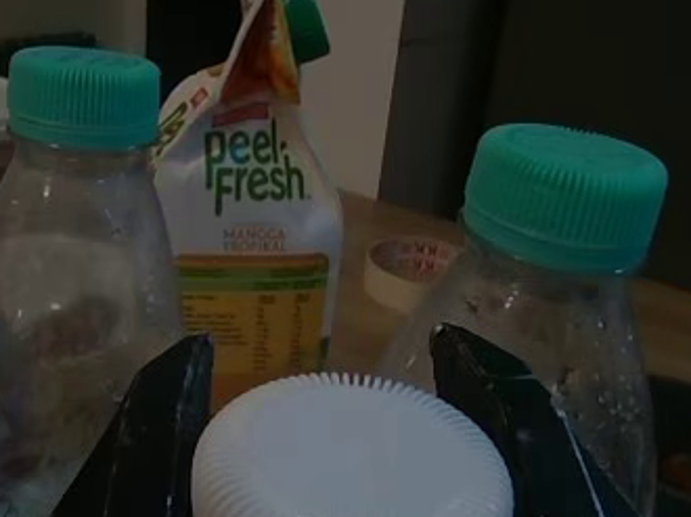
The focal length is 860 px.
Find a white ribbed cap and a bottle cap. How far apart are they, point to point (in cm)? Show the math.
White ribbed cap: pixel (354, 505), depth ≈ 6.9 cm
Bottle cap: pixel (564, 197), depth ≈ 12.6 cm
Offset across the image ≈ 4.7 cm
Depth offset = 12.6 - 6.9 = 5.7 cm
Total distance = sqrt(offset across the image^2 + depth offset^2) = sqrt(4.7^2 + 5.7^2) = 7.4 cm
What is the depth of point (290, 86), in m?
0.277
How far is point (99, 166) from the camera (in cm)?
16.7
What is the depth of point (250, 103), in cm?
27.8
